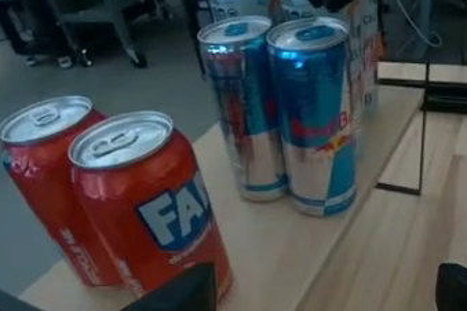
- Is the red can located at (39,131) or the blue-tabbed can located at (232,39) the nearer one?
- The red can.
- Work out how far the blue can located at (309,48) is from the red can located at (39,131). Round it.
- 16 centimetres.
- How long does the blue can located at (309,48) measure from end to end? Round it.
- 14 centimetres.
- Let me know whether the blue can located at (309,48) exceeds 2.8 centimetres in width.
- Yes.
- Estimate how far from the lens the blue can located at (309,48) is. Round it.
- 26 centimetres.
